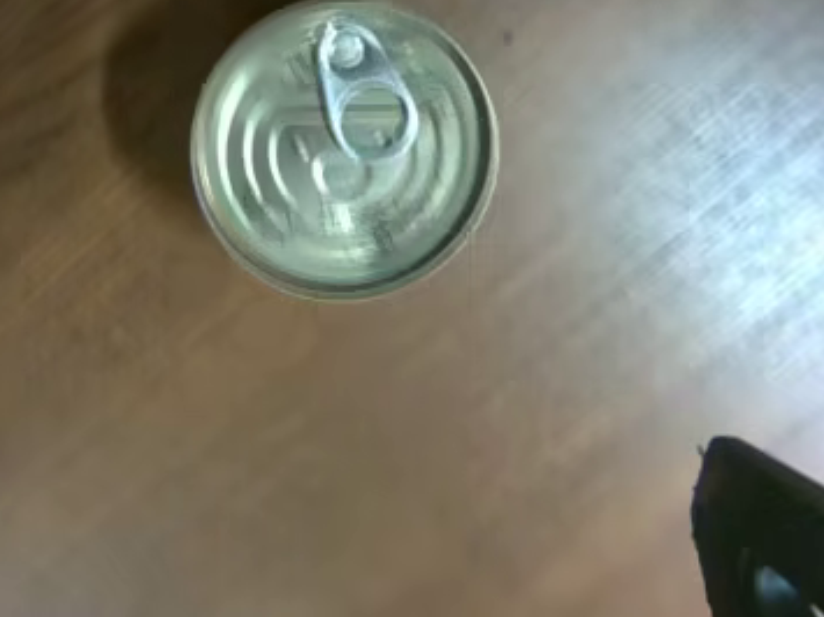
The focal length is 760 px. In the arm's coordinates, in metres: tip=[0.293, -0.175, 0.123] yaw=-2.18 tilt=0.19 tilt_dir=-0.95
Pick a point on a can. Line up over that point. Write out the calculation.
Can: pixel (347, 124)
Spot straight below the gripper: (288, 239)
Error right in the picture ≈ 0.014 m
Error up in the picture ≈ 0.029 m
Picture right, in the arm's axes = (cos(yaw), sin(yaw)) = (cos(-2.18), sin(-2.18)) = (-0.572, -0.820)
Picture up, in the arm's axes = (-sin(yaw), cos(yaw)) = (0.820, -0.572)
Move = error right · picture right + error up · picture up = 0.014 · (-0.572, -0.820) + 0.029 · (0.820, -0.572) = (0.016, -0.028) m
Goal = tip + move = (0.293, -0.175) + (0.016, -0.028) = (0.309, -0.203) m
Distance to move = √(0.016² + (-0.028)²) = 0.032 m
Lined up before moving (within 0.02 m)? 0.032 ≥ 0.02, so no
